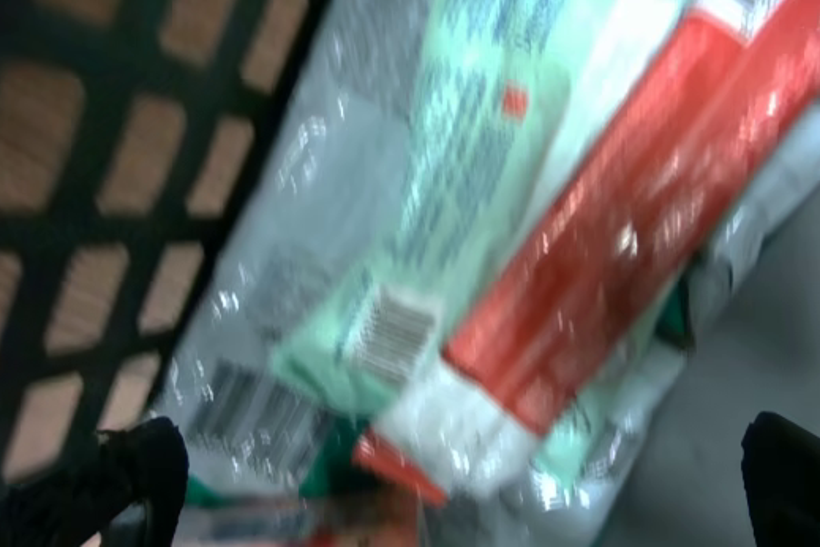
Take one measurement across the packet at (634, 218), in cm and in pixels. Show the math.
Physical size ~ 2.8 cm
Edge pixels: (579, 173), (685, 260)
Apparent size = sqrt((685 - 579)**2 + (260 - 173)**2) = 137 px
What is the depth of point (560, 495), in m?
0.126
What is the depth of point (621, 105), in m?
0.099
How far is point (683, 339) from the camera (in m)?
0.120
